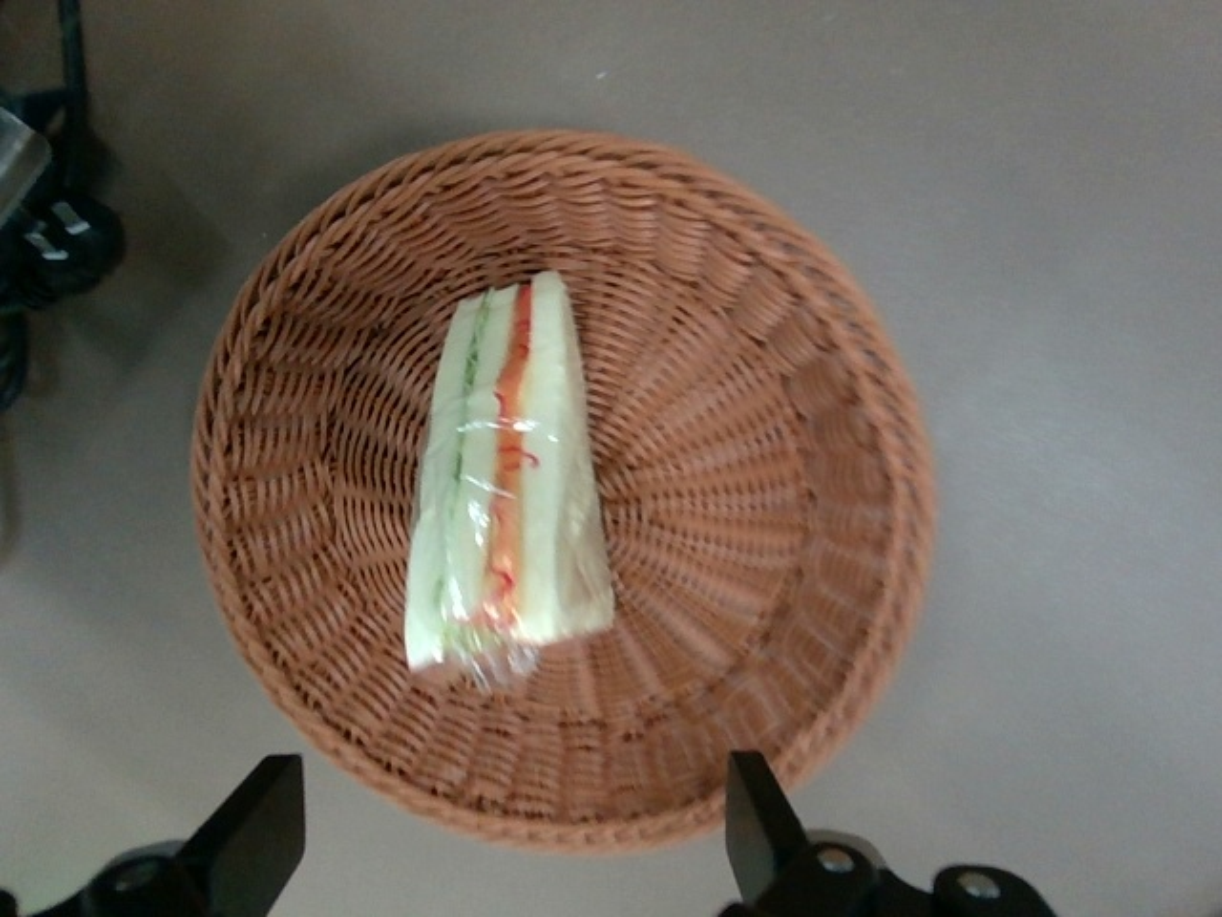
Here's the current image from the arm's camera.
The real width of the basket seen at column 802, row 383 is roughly 29.1 cm.
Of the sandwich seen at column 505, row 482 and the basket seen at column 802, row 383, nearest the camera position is the sandwich.
